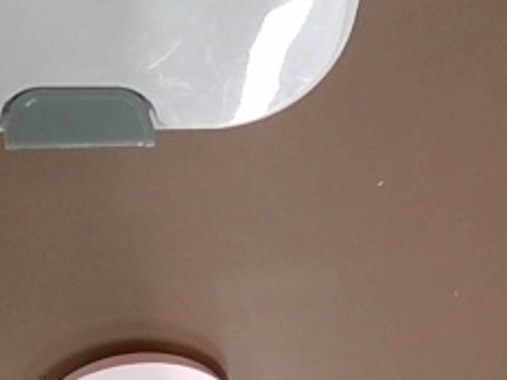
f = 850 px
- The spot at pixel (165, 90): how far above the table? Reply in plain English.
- It's 0.153 metres up.
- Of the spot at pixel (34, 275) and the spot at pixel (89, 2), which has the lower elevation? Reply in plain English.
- It's the spot at pixel (34, 275).
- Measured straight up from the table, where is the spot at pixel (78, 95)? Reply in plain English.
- Its height is 0.153 metres.
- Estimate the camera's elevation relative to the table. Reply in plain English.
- The camera is at 0.465 metres.
